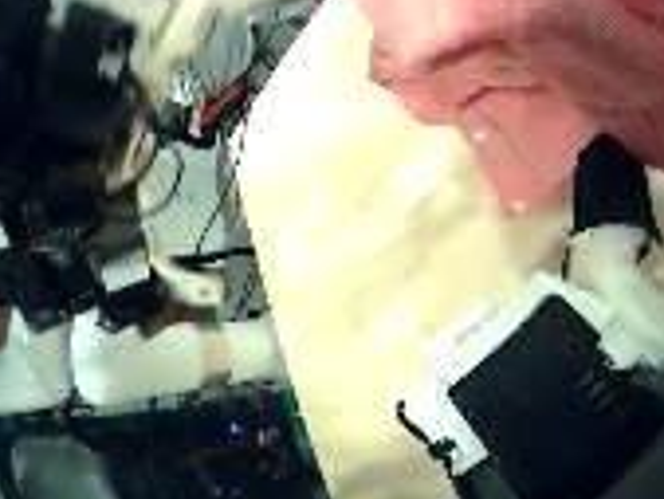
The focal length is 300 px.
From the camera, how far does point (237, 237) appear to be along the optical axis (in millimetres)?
1950

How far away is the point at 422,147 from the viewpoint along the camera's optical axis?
277 mm

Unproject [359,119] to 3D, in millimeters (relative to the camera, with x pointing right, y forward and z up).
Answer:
(36, 335, 155)

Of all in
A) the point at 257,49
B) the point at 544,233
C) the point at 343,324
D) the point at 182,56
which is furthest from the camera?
the point at 257,49

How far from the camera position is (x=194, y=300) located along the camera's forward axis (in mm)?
146

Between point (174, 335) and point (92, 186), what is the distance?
1.090 ft

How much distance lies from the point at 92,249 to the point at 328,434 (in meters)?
0.353

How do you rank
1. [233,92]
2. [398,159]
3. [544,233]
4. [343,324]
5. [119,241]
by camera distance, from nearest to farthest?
1. [119,241]
2. [544,233]
3. [398,159]
4. [343,324]
5. [233,92]

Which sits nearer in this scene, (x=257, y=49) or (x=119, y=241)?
(x=119, y=241)

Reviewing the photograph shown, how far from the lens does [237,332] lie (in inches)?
16.67

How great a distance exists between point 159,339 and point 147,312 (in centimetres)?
26.0

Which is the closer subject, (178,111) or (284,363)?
(284,363)

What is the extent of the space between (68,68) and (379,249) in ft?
0.970

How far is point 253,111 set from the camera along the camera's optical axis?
0.527 metres

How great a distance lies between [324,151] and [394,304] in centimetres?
21.4

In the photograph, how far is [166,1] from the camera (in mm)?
60

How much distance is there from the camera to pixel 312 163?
0.396 m

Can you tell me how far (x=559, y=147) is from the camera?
5.39 inches

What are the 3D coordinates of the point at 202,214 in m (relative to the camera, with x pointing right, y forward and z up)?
(-0.922, 1.974, 0.230)

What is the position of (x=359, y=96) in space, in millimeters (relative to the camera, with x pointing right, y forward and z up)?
(38, 335, 188)

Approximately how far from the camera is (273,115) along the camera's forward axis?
18.56 inches

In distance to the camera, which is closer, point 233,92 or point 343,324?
point 343,324

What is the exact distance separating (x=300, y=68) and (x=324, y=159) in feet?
0.602
